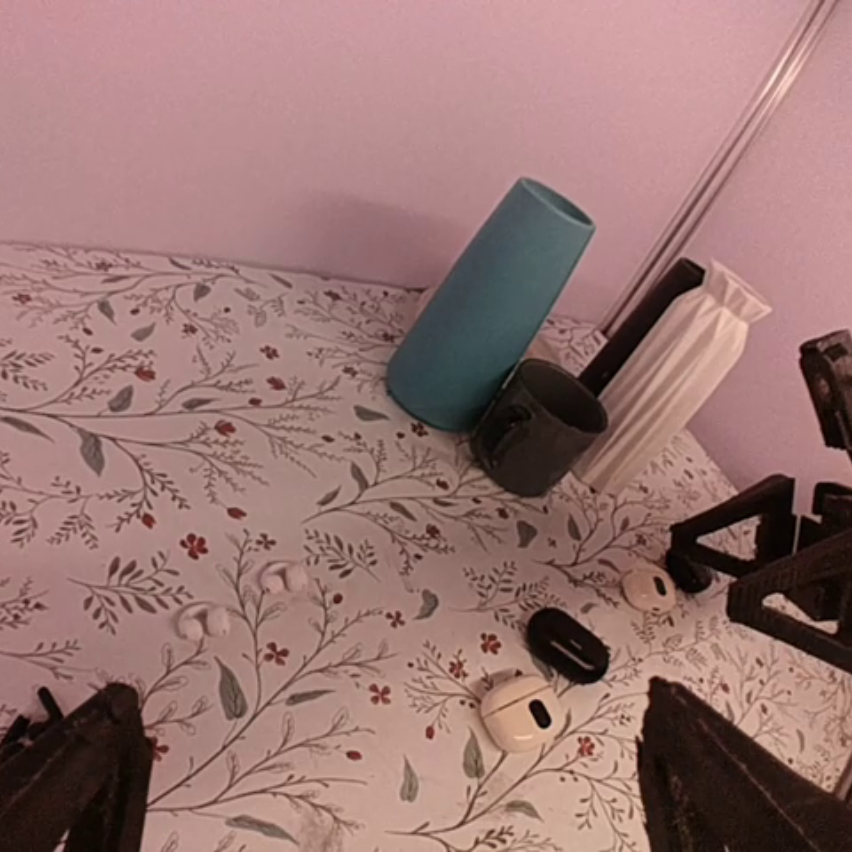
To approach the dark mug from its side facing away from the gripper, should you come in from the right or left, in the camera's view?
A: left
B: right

B

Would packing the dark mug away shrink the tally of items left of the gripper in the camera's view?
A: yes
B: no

B

